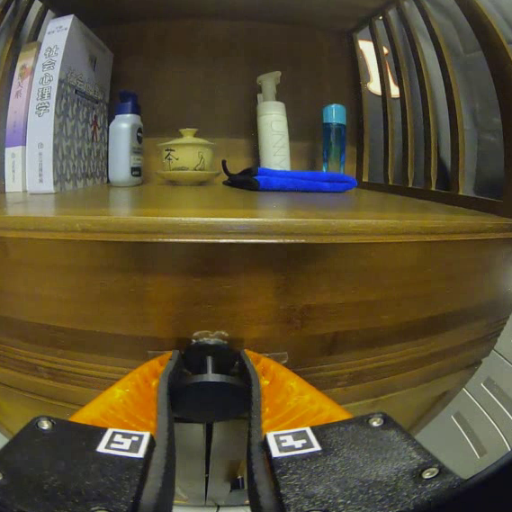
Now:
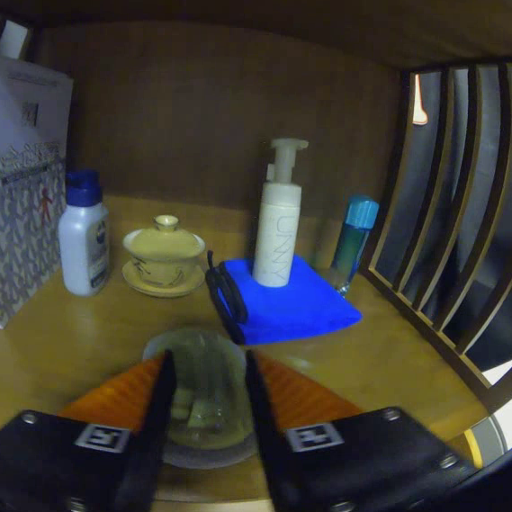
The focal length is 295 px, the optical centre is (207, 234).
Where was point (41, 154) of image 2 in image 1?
[96, 91]
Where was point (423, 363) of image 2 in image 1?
[425, 203]
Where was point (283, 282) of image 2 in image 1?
[286, 169]
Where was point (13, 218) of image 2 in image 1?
[77, 119]
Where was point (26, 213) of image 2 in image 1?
[84, 123]
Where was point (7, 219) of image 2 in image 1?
[74, 116]
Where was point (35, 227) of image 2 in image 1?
[88, 137]
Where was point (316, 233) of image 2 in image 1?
[309, 155]
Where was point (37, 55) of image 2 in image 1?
hidden
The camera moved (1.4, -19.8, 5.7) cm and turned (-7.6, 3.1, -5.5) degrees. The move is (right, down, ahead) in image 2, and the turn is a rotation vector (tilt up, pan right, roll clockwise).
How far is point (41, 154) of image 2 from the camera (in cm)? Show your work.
Match in image 1: (96, 91)
Lens distortion: too large to triangulate
Depth by eye ≈ 24.7 cm
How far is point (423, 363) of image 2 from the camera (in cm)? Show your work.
Match in image 1: (425, 203)
Lens distortion: too large to triangulate
Depth by eye ≈ 20.5 cm
